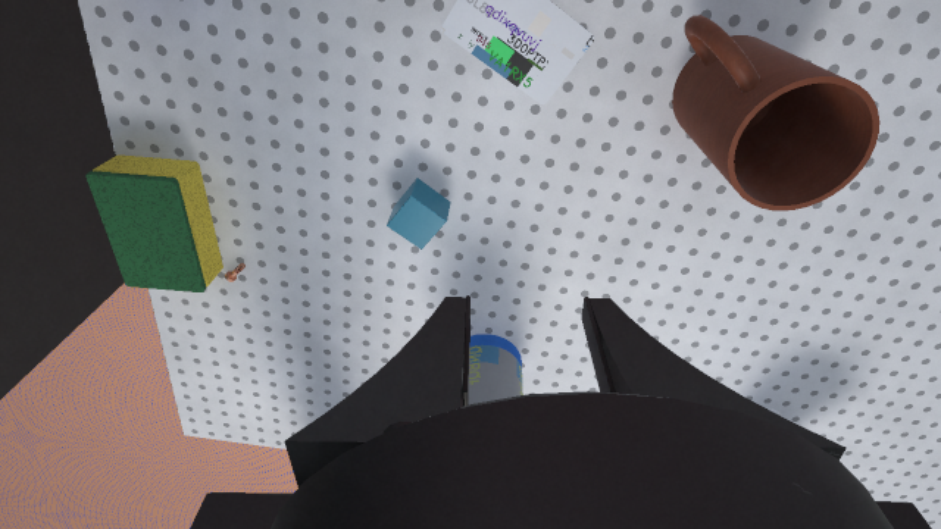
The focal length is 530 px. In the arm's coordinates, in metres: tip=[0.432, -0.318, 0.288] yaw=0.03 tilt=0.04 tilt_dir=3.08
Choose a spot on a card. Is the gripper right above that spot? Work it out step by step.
Card: at (521, 41)
Going straight down, the gripper lands at: (512, 42)
Error right in the image ≈ 0.006 m
Error up in the image ≈ 0.000 m
Image right, in the arm's axes = (cos(yaw), sin(yaw)) = (cos(0.03), sin(0.03)) = (1.000, 0.030)
Image up, in the arm's axes = (-sin(yaw), cos(yaw)) = (-0.030, 1.000)
Move = error right × image right + error up × image up = 0.006 × (1.000, 0.030) + 0.000 × (-0.030, 1.000) = (0.006, 0.000) m
Target = tip + move = (0.432, -0.318) + (0.006, 0.000) = (0.438, -0.318) m
Length of the move = √(0.006² + 0.000²) = 0.006 m
Lined up (within 0.02 m)? 0.006 < 0.02, so yes
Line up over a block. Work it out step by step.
Block: at (419, 213)
Going straight down, the gripper lands at: (512, 42)
Error right in the image ≈ -0.062 m
Error up in the image ≈ -0.111 m
Image right, in the arm's axes = (cos(yaw), sin(yaw)) = (cos(0.03), sin(0.03)) = (1.000, 0.030)
Image up, in the arm's axes = (-sin(yaw), cos(yaw)) = (-0.030, 1.000)
Move = error right × image right + error up × image up = -0.062 × (1.000, 0.030) + (-0.111) × (-0.030, 1.000) = (-0.059, -0.113) m
Target = tip + move = (0.432, -0.318) + (-0.059, -0.113) = (0.373, -0.431) m
Length of the move = √((-0.059)² + (-0.113)²) = 0.127 m
Lined up to begin with (within 0.02 m)? 0.127 ≥ 0.02, so no
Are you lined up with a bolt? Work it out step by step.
Bolt: at (234, 272)
Going straight down, the gripper lands at: (512, 42)
Error right in the image ≈ -0.230 m
Error up in the image ≈ -0.184 m
Image right, in the arm's axes = (cos(yaw), sin(yaw)) = (cos(0.03), sin(0.03)) = (1.000, 0.030)
Image up, in the arm's axes = (-sin(yaw), cos(yaw)) = (-0.030, 1.000)
Move = error right × image right + error up × image up = -0.230 × (1.000, 0.030) + (-0.184) × (-0.030, 1.000) = (-0.224, -0.191) m
Target = tip + move = (0.432, -0.318) + (-0.224, -0.191) = (0.208, -0.509) m
Length of the move = √((-0.224)² + (-0.191)²) = 0.294 m
Lined up (within 0.02 m)? 0.294 ≥ 0.02, so no
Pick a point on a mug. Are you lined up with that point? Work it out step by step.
Mug: at (785, 134)
Going straight down, the gripper lands at: (512, 42)
Error right in the image ≈ 0.172 m
Error up in the image ≈ -0.046 m
Image right, in the arm's axes = (cos(yaw), sin(yaw)) = (cos(0.03), sin(0.03)) = (1.000, 0.030)
Image up, in the arm's axes = (-sin(yaw), cos(yaw)) = (-0.030, 1.000)
Move = error right × image right + error up × image up = 0.172 × (1.000, 0.030) + (-0.046) × (-0.030, 1.000) = (0.173, -0.041) m
Target = tip + move = (0.432, -0.318) + (0.173, -0.041) = (0.605, -0.359) m
Length of the move = √(0.173² + (-0.041)²) = 0.178 m
Lined up (within 0.02 m)? 0.178 ≥ 0.02, so no
